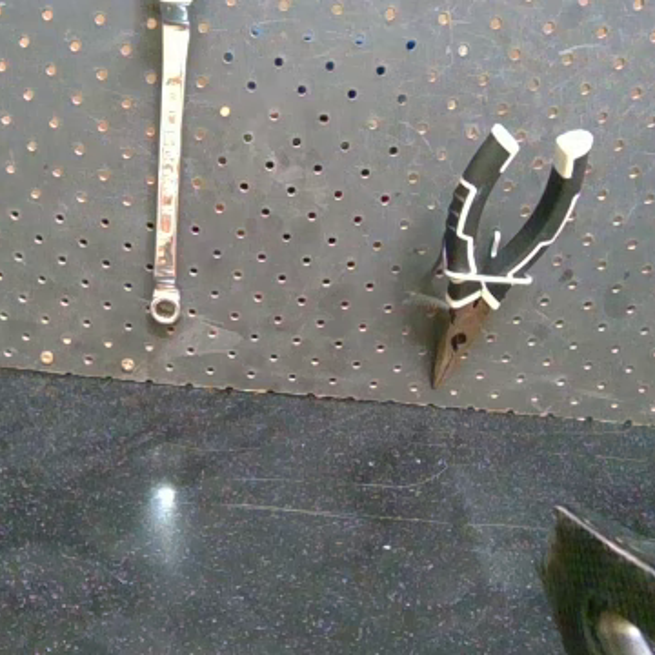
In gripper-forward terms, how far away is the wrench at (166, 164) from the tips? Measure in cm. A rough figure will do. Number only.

25

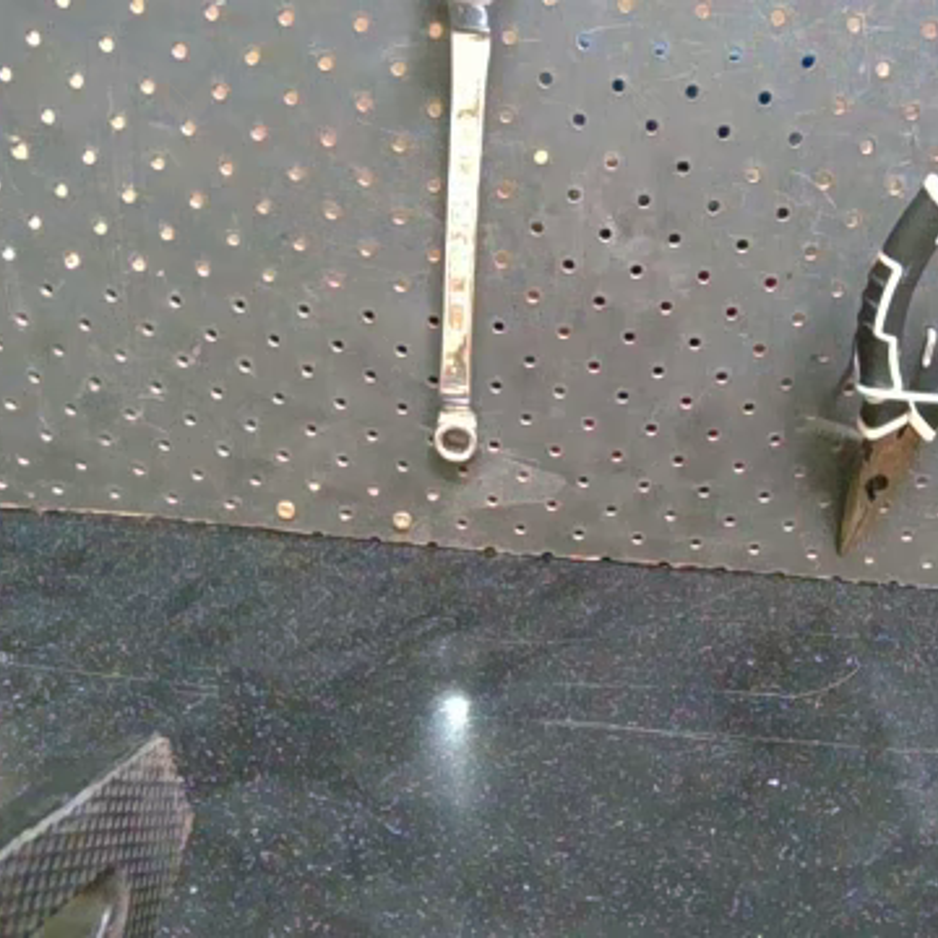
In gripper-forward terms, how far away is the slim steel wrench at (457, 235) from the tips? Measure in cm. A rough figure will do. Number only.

25

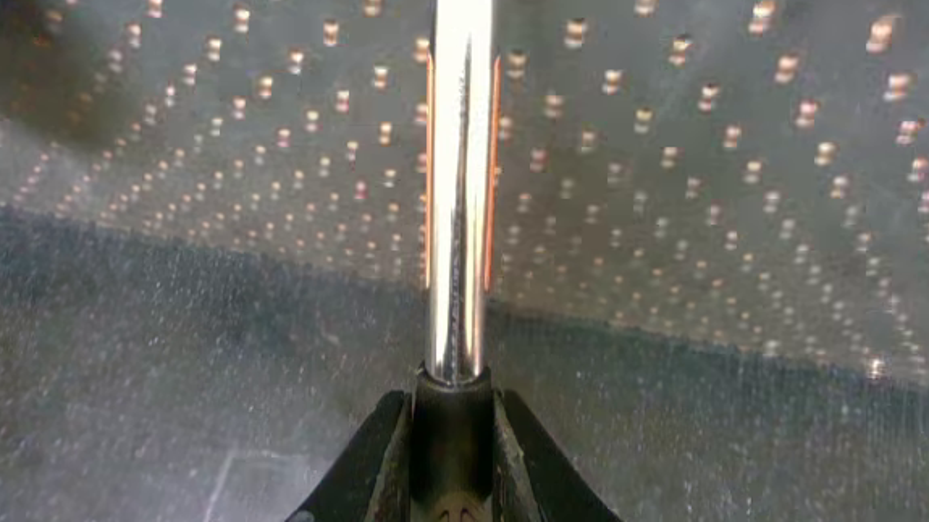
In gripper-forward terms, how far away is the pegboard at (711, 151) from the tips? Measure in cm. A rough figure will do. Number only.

8

